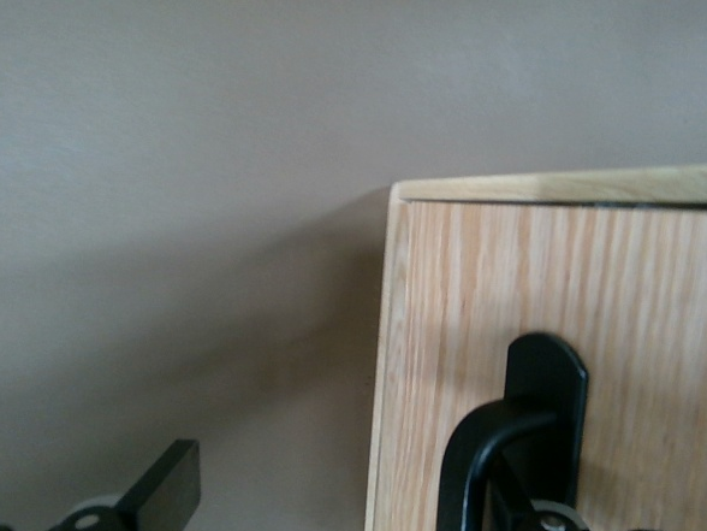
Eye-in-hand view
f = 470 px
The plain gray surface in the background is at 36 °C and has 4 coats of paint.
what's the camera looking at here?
The corner of a light wood box or cabinet with a black handle on its striped-grain face, against a plain gray surface, with dark gripper parts at the bottom edge.
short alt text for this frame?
Black handle on a light wood panel
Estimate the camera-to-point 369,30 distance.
37.6 centimetres
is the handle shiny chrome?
No, it's black
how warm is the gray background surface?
It's at 36 °C.
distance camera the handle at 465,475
17.2 centimetres
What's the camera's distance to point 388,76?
38.9 centimetres
